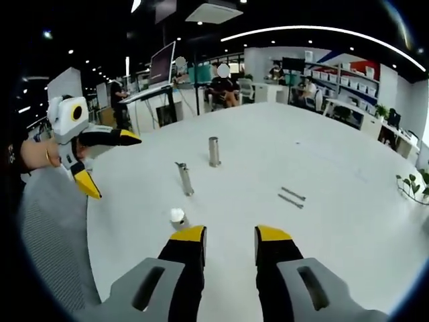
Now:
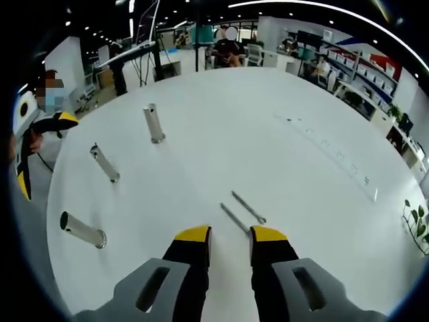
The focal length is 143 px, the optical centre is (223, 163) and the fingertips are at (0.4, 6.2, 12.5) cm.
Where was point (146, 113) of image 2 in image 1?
[210, 143]
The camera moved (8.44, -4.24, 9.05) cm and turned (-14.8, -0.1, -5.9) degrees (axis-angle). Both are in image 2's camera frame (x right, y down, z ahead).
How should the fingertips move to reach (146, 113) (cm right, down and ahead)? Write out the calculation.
Same point in image 1: (210, 143)
Lens distortion: too large to triangulate
Depth by eye ≈ 17.7 cm
Right of the camera ≈ -11.3 cm
Down from the camera ≈ -7.3 cm
From the fingertips = (right, down, depth) - fingertips = (-11.3, -7.3, 17.7) - (0.4, 6.2, 12.5) = (-11.7, -13.5, 5.2) cm
Is that point where the fingertips would close? no
